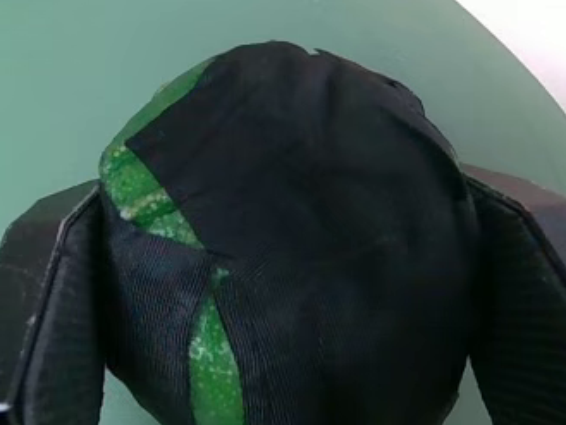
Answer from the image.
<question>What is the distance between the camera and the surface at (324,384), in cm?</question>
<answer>7.2cm</answer>
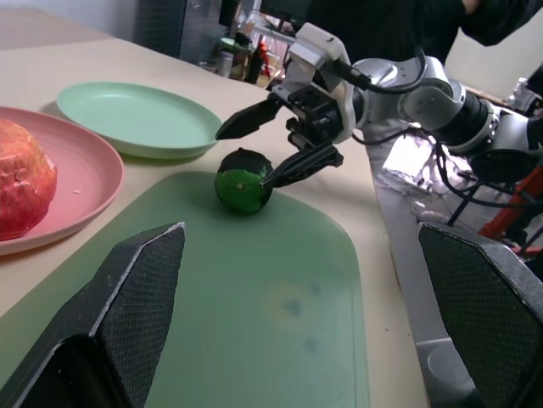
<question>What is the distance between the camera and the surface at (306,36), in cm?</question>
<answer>28.2cm</answer>
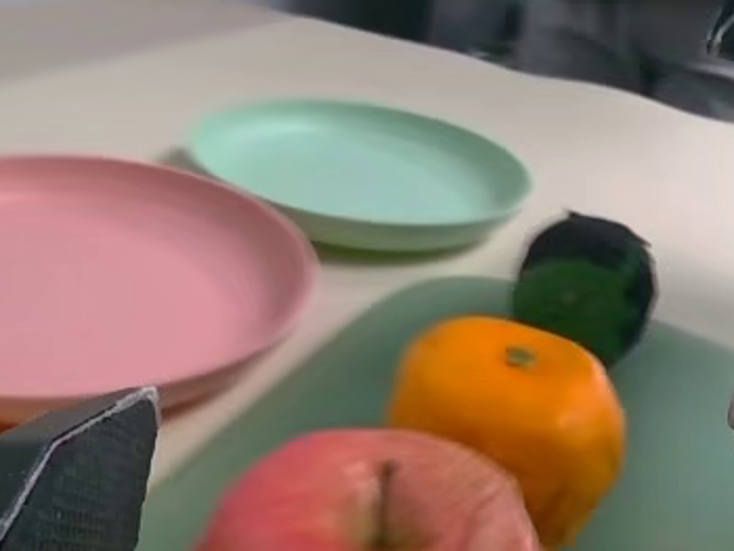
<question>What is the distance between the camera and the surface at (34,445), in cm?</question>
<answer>7.3cm</answer>
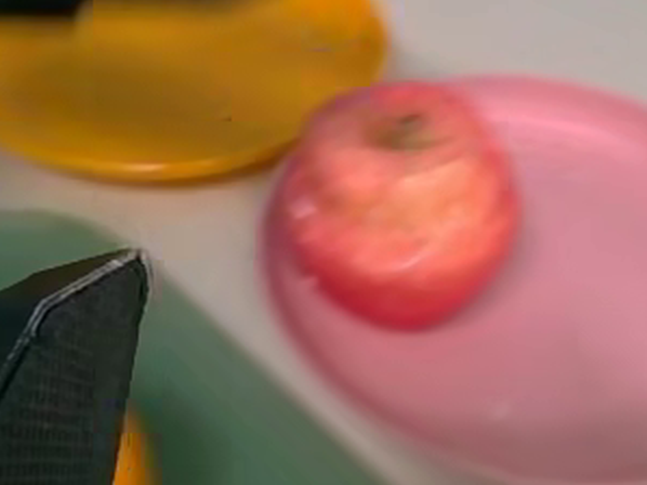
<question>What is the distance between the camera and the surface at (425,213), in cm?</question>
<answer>25.7cm</answer>
